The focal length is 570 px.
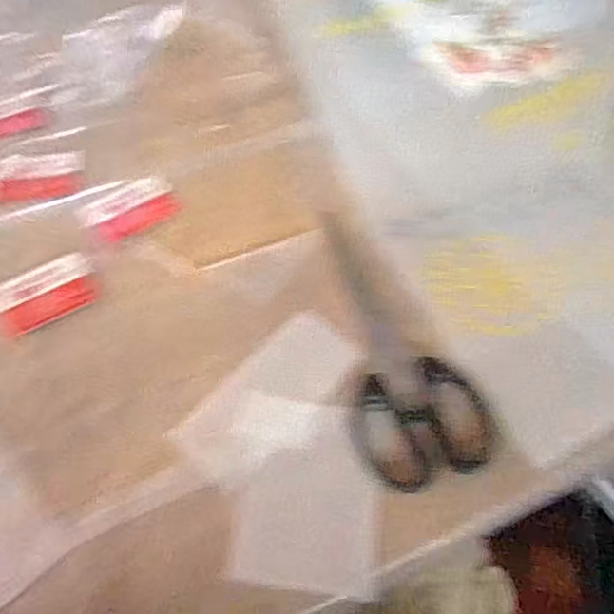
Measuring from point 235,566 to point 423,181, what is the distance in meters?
0.265

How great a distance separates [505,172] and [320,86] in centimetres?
14.2

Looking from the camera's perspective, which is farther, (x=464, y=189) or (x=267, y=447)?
(x=464, y=189)

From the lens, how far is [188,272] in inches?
13.69

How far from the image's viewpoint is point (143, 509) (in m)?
0.277

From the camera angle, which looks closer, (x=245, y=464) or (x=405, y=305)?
(x=245, y=464)

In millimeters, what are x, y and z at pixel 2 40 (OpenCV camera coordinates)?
(-236, -207, 443)

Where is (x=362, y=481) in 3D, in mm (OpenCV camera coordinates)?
(28, 87, 286)

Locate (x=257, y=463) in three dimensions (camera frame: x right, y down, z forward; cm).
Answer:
(-2.6, 8.0, 29.3)

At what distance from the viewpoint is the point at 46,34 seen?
44.7 cm

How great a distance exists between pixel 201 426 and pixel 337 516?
0.085m

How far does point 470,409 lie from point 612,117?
0.274 meters

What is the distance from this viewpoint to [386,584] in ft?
0.865

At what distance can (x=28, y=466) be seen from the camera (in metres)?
0.289

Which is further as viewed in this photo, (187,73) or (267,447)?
(187,73)

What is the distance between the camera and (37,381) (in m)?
0.312

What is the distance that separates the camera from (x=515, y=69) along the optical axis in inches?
16.81

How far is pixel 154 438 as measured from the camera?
11.70 inches

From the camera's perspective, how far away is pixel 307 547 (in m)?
0.269

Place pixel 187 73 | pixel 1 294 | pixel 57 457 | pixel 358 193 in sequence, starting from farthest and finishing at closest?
pixel 187 73, pixel 358 193, pixel 1 294, pixel 57 457

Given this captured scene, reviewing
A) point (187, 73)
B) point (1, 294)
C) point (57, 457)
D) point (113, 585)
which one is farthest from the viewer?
point (187, 73)

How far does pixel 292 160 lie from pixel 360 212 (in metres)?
0.063

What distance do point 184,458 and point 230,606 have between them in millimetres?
73
